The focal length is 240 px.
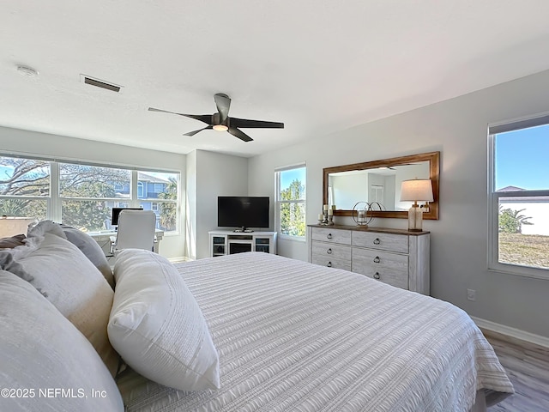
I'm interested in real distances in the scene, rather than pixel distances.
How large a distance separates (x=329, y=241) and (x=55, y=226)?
3043mm

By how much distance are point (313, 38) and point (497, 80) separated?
199cm

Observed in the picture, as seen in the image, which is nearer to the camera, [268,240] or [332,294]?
[332,294]

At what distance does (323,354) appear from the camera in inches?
34.9

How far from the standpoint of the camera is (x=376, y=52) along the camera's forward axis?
1.97m

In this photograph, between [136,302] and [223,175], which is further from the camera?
[223,175]

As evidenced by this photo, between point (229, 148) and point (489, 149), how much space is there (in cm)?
408

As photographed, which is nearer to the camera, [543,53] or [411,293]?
[411,293]

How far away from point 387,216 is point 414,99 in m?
1.50

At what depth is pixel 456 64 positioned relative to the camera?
84.1 inches

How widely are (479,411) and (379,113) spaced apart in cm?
306

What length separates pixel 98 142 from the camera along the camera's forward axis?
4594 mm

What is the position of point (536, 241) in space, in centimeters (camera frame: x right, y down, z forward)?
(249, 34, 231)

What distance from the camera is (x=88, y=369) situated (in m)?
0.51

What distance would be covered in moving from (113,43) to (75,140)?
342 cm

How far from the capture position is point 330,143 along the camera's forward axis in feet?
13.6

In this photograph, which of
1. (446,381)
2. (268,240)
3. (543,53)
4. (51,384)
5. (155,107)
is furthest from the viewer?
(268,240)

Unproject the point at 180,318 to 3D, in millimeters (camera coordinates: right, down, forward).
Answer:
(-283, 340, 732)

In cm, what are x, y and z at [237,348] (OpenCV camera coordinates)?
(-14, 53, 91)

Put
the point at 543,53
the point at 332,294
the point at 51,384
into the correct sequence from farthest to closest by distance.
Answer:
the point at 543,53
the point at 332,294
the point at 51,384

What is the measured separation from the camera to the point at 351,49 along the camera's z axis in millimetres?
1938

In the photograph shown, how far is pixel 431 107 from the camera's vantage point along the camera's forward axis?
2.94 meters

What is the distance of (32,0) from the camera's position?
1.50m
